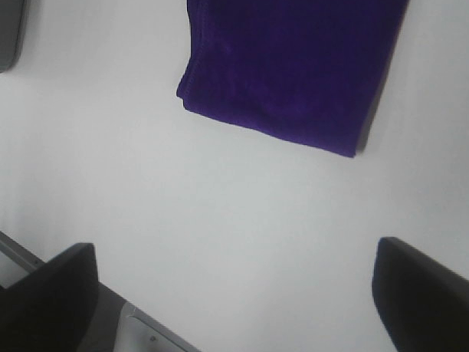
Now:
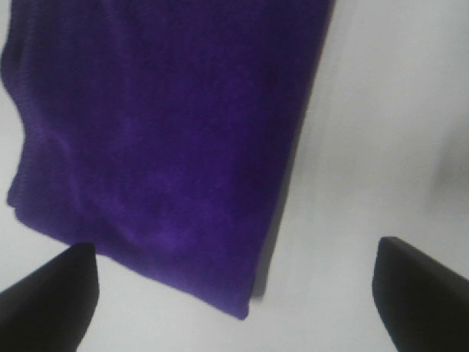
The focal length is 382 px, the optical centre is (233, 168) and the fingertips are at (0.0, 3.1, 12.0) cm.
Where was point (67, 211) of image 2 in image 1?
[222, 96]
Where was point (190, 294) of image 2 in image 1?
[312, 146]
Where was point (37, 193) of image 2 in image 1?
[201, 85]
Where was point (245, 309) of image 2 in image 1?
[353, 152]
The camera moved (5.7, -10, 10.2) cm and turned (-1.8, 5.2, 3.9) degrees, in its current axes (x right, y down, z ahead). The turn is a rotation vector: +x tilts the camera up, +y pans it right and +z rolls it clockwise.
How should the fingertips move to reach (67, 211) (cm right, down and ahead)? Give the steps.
Match in image 1: (222, 96)
Lens distortion: small
Corrected for the turn = (222, 96) rotated by (1.8, -5.2, -3.9) degrees = (182, 85)
Shift in y = 85 - 211 = -126 px
Pixels from centre = 85 - 168 = -83 px
Depth = (focal length * move down - pixels from centre * move ahead) / shift = (382 * (-10) - (-83) * 10.2) / (-126) = (-3820 - (-846.6)) / (-126) = -2973.4 / (-126) = 23.6 cm
Right of the camera = (x - centre x) * depth / focal length = (67 - 233) * 23.6 / 382 = -10.3 cm
Down from the camera = (y - centre y) * depth / focal length = (211 - 168) * 23.6 / 382 = 2.7 cm
Offset = (right, down, depth) - fingertips = (-10.3, 2.7, 23.6) - (0.0, 3.1, 12.0) = (-10.3, -0.4, 11.6) cm
Would the fingertips close on that exact spot? no
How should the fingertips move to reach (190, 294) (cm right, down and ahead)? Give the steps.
Match in image 1: (312, 146)
Lens distortion: small
Corrected for the turn = (312, 146) rotated by (1.8, -5.2, -3.9) degrees = (275, 130)
Shift in y = 130 - 294 = -164 px
Pixels from centre = 130 - 168 = -38 px
Depth = (focal length * move down - pixels from centre * move ahead) / shift = (382 * (-10) - (-38) * 10.2) / (-164) = (-3820 - (-387.6)) / (-164) = -3432.4 / (-164) = 20.9 cm
Right of the camera = (x - centre x) * depth / focal length = (190 - 233) * 20.9 / 382 = -2.4 cm
Down from the camera = (y - centre y) * depth / focal length = (294 - 168) * 20.9 / 382 = 6.9 cm
Offset = (right, down, depth) - fingertips = (-2.4, 6.9, 20.9) - (0.0, 3.1, 12.0) = (-2.4, 3.8, 8.9) cm
Would the fingertips close on that exact spot? no
